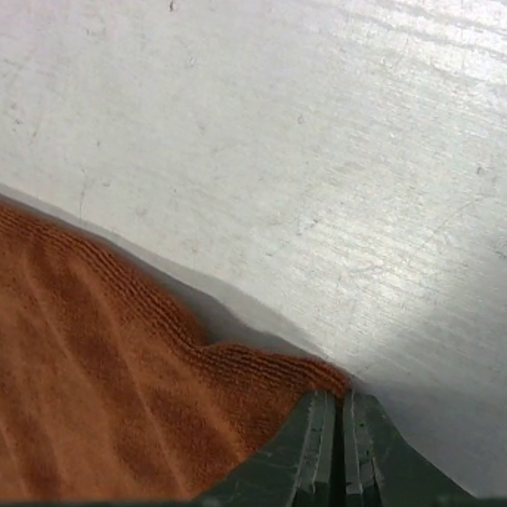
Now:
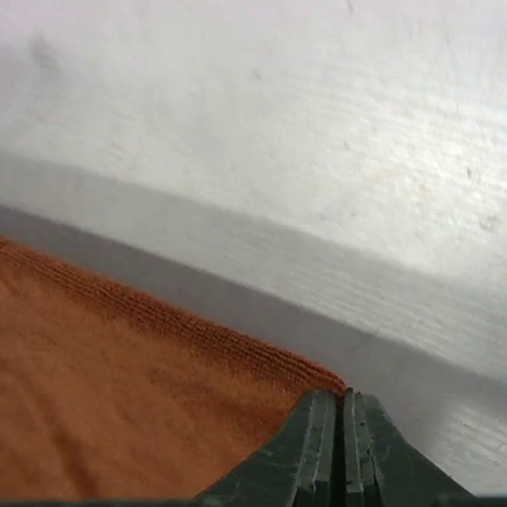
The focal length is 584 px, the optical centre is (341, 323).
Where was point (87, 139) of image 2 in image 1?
out of view
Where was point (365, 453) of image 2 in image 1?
on the gripper
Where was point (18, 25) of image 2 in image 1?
out of view
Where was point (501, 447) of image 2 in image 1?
out of view
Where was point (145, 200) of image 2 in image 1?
[53, 177]
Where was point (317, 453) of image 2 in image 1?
on the gripper
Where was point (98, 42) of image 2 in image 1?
out of view
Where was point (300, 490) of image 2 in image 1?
on the gripper
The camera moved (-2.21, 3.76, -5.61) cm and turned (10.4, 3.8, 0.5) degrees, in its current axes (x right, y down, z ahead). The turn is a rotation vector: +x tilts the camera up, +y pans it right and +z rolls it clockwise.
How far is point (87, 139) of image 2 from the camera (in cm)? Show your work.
In image 1: out of view, so can't triangulate
Estimated depth ≈ 23.8 cm
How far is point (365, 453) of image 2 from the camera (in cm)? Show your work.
In image 1: it moves with the camera, so can't triangulate
Estimated depth ≈ 9.8 cm
